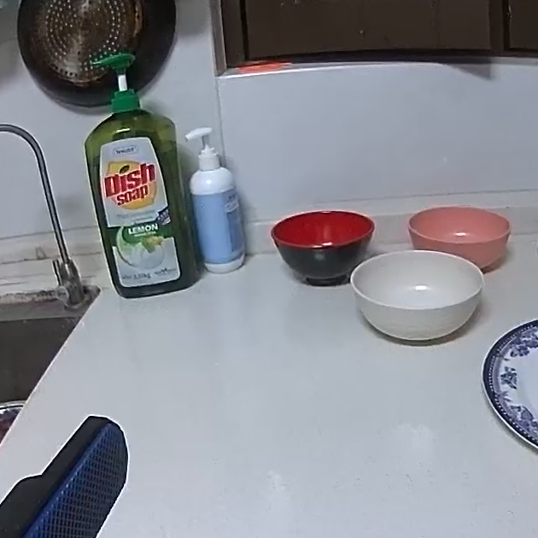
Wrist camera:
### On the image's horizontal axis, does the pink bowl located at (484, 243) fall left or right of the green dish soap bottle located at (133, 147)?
right

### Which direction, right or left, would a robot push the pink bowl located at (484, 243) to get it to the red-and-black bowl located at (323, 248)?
left

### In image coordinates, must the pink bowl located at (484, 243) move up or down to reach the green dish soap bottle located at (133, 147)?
up

